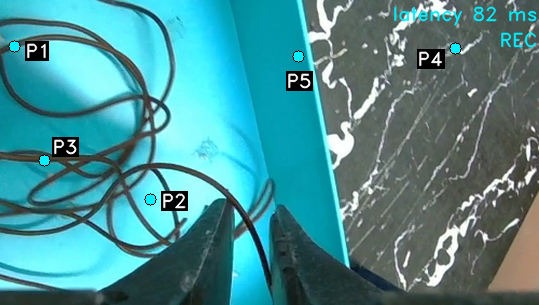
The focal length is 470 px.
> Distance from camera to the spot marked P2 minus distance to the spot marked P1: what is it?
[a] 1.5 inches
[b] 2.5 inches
a
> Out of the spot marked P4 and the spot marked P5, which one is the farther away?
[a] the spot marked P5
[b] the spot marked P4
b
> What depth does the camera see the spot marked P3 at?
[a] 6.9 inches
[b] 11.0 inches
a
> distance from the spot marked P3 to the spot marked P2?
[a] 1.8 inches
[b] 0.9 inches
a
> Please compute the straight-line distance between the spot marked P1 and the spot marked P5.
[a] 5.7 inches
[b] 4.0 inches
b
